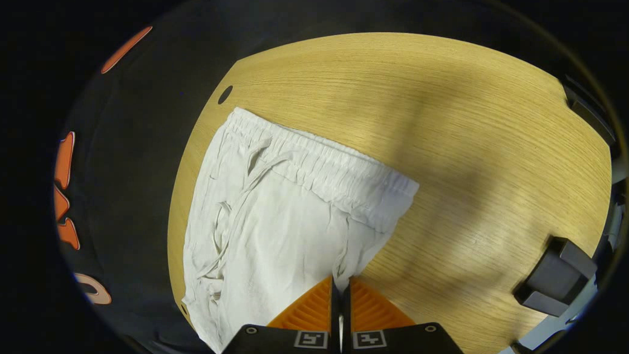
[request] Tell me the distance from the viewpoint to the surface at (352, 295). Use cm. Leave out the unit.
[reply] 9.8
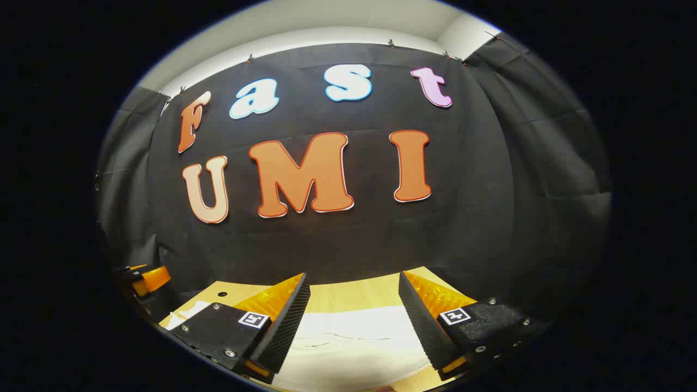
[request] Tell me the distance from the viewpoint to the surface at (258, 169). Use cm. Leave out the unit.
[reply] 52.8
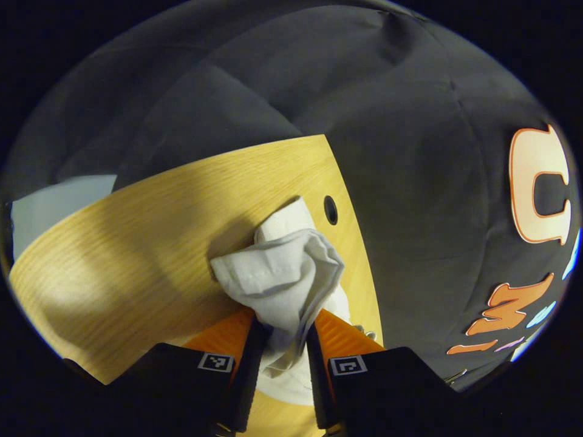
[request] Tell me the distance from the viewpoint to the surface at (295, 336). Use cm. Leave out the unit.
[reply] 10.5
